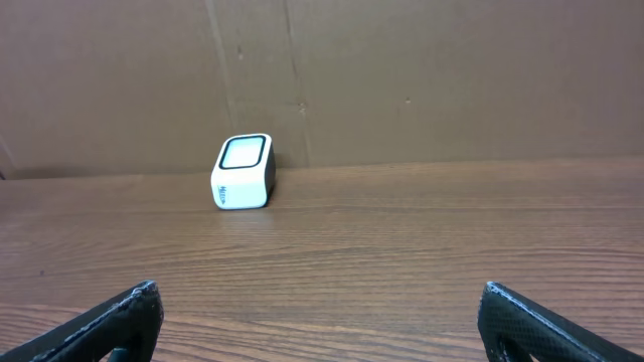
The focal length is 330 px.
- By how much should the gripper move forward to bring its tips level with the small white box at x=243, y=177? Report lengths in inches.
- Roughly 15.6 inches.
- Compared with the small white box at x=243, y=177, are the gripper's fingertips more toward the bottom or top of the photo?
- The gripper's fingertips are nearer the bottom of the photo than the small white box at x=243, y=177.
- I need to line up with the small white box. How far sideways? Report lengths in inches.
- For the small white box: 4.8 inches left.
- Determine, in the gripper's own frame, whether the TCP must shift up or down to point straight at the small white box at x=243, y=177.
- Shift down.
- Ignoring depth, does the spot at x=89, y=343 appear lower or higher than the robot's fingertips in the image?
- The spot at x=89, y=343 is lower in the image.
